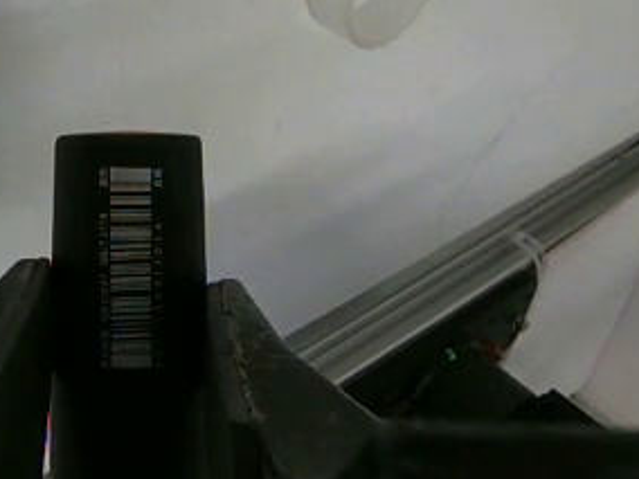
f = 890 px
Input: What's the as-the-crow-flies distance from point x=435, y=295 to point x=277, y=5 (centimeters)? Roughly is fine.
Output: About 29 cm.
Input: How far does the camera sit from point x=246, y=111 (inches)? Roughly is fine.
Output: About 13 in.
